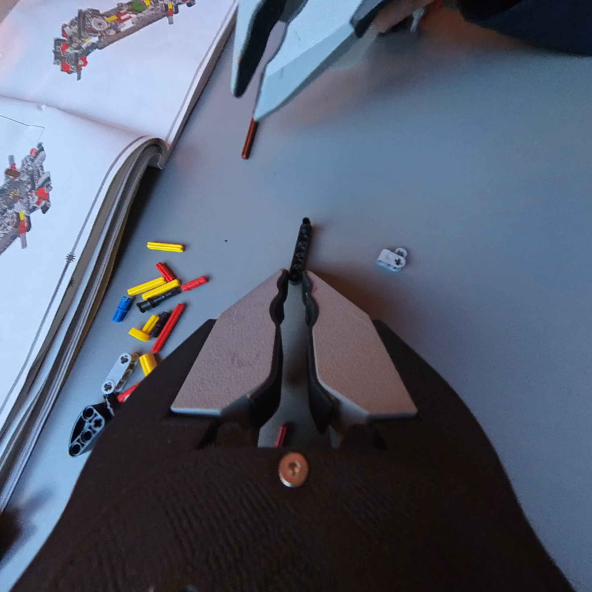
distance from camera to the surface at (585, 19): 6.4 inches
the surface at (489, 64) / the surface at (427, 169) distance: 4.2 inches
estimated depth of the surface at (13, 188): 6.3 inches
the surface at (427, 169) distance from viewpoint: 6.7 inches
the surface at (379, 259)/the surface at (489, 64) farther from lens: the surface at (489, 64)
